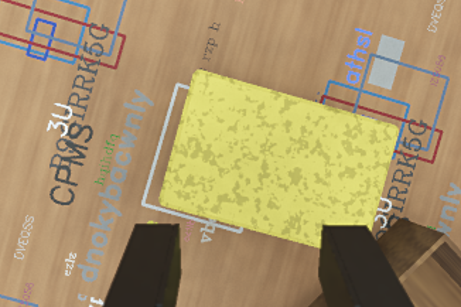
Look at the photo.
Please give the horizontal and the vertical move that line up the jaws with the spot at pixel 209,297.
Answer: 1.5 centimetres left and 9.4 centimetres down in the gripper frame.
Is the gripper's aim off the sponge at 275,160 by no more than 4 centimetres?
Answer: Yes
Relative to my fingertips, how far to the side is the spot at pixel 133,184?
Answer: I'd say 5.5 centimetres left.
